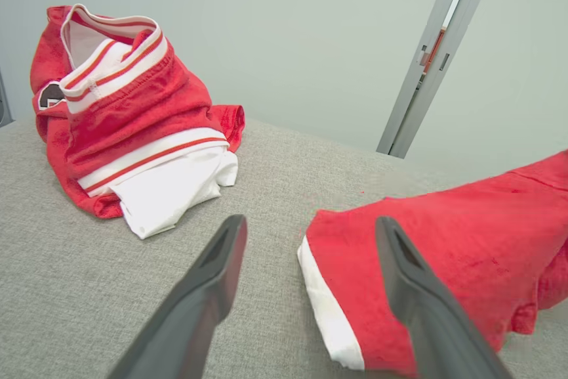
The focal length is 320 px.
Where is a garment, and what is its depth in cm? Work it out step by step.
Pixel: (130, 125)
Opposite edges: (58, 179), (178, 58)
Apparent size = sqrt((178 - 58)**2 + (179 - 58)**2) = 170 px
True size ~ 13.3 cm
Depth = focal length * true size / apparent size = 320 * 13.3 / 170 = 25.0 cm
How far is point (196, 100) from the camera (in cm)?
26.6
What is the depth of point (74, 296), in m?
0.190
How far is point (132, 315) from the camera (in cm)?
18.9
